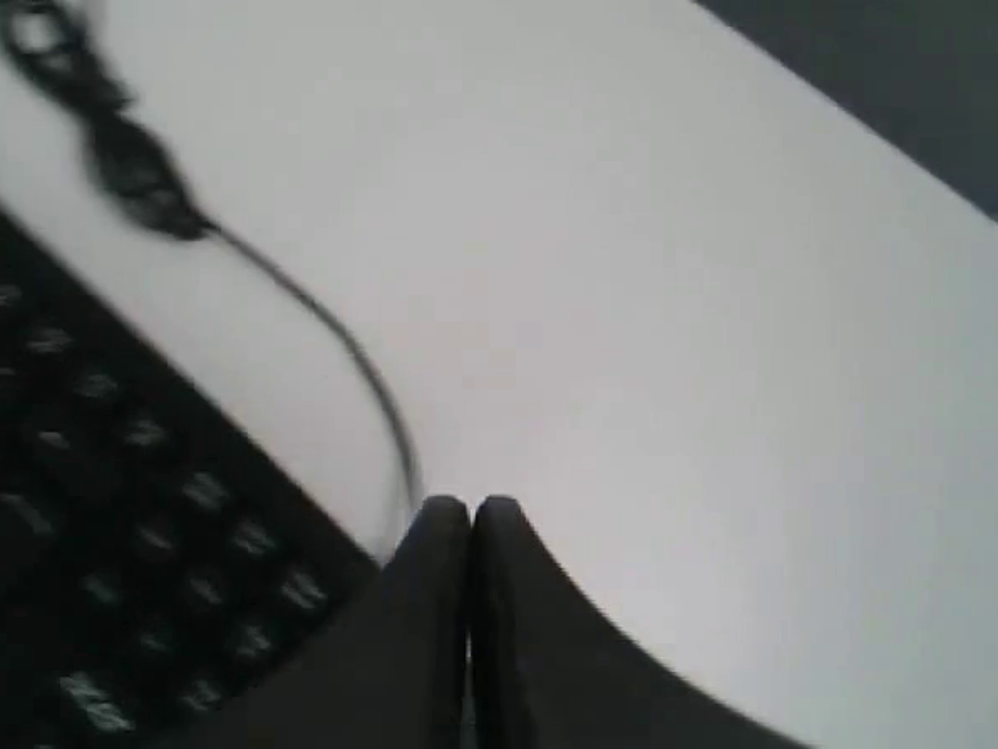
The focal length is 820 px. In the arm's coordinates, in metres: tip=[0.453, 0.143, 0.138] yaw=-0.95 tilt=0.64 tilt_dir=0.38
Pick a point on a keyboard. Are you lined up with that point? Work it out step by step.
Keyboard: pixel (129, 565)
Where the gripper would land if it went straight down: (378, 591)
Gap right in the image ≈ -0.069 m
Gap up in the image ≈ 0.006 m
Image right, in the arm's axes = (cos(yaw), sin(yaw)) = (cos(-0.95), sin(-0.95)) = (0.582, -0.813)
Image up, in the arm's axes = (-sin(yaw), cos(yaw)) = (0.813, 0.582)
Move = gap right * image right + gap up * image up = -0.069 * (0.582, -0.813) + 0.006 * (0.813, 0.582) = (-0.035, 0.060) m
New position = tip + move = (0.453, 0.143) + (-0.035, 0.060) = (0.418, 0.203) m
Distance to move = sqrt((-0.035)^2 + 0.060^2) = 0.069 m
Lined up (within 0.02 m)? 0.069 >= 0.02, so no
